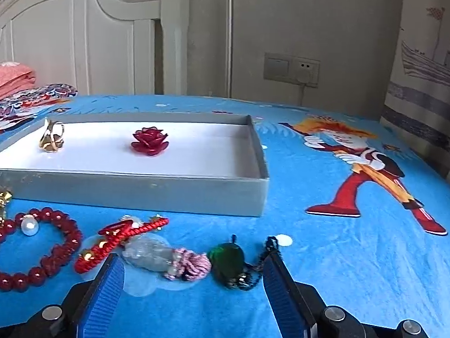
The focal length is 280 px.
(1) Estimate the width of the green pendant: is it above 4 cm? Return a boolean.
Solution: false
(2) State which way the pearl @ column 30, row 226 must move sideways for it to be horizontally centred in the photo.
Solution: right
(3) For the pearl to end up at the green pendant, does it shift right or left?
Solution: right
